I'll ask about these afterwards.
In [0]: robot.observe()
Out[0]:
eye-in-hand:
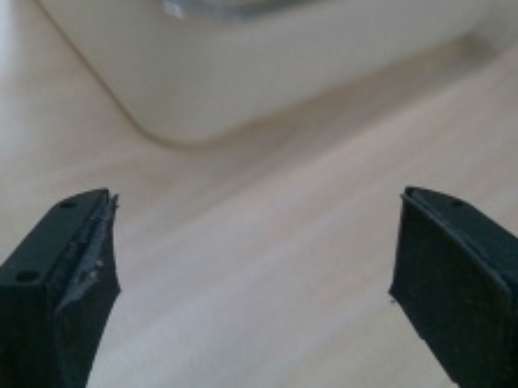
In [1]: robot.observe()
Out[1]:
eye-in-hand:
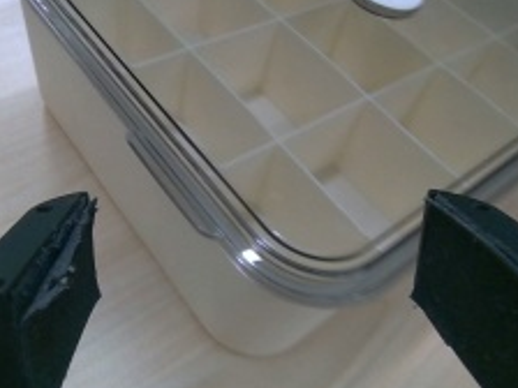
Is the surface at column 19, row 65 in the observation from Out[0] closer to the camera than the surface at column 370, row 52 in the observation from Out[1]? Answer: yes
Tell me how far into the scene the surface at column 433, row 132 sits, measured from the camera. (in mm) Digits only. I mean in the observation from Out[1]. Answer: 284
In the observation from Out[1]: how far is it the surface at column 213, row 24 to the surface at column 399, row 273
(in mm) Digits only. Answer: 204
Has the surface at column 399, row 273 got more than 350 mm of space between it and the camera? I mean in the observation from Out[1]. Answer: no
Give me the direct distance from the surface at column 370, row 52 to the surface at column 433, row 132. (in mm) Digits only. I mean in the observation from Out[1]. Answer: 58
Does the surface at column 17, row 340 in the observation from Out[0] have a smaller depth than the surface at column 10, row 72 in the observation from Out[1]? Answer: yes
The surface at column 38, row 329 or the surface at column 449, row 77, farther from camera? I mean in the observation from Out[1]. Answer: surface at column 449, row 77
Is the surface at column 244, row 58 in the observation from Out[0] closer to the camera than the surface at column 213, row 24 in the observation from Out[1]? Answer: yes
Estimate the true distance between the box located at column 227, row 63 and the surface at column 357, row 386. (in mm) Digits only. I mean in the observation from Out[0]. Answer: 133
